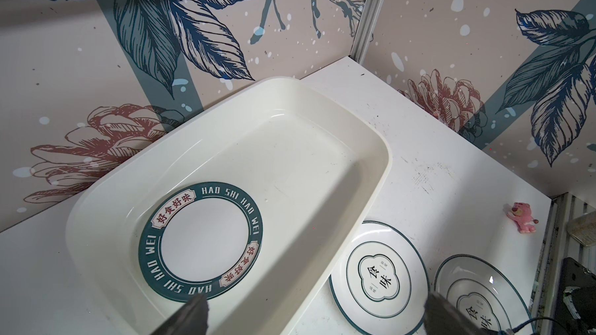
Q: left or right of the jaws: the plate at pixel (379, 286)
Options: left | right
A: right
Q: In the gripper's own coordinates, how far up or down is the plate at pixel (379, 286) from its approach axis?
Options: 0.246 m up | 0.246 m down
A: 0.246 m down
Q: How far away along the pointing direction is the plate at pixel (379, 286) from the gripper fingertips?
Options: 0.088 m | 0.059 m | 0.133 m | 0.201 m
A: 0.201 m
